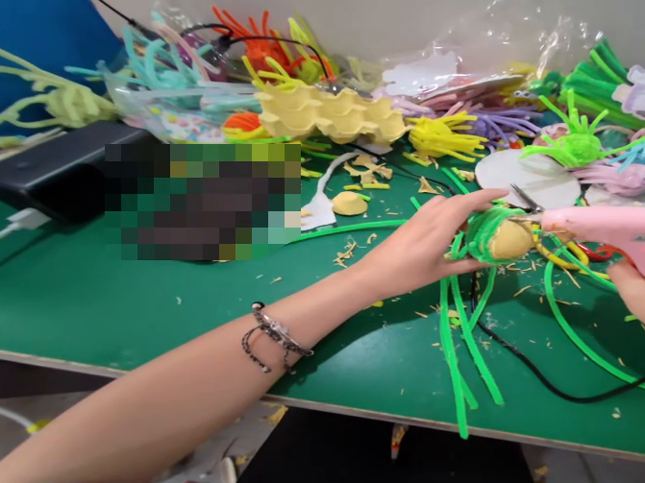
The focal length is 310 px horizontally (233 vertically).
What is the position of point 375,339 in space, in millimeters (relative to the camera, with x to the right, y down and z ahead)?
(39, 104, 244)

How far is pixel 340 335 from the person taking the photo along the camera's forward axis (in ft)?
0.832

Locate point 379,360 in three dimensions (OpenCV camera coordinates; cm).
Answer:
(4.0, 12.1, 23.1)

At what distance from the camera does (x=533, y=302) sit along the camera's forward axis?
0.239 m

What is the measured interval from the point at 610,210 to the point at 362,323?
0.212 metres

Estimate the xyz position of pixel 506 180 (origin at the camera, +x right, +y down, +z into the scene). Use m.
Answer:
(0.222, -0.106, 0.354)

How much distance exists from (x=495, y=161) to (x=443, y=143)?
0.242 ft

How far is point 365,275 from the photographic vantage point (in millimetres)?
225

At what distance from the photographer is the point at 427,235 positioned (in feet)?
0.675

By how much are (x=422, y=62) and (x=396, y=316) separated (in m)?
0.468

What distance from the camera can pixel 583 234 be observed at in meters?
0.162

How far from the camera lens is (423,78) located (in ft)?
1.459

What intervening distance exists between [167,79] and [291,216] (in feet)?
0.799

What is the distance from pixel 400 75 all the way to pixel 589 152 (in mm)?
300

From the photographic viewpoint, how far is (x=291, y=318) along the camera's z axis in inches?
8.60

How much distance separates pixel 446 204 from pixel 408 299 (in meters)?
0.119

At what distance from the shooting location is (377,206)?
0.358 metres

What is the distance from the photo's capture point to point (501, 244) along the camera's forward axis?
0.199m
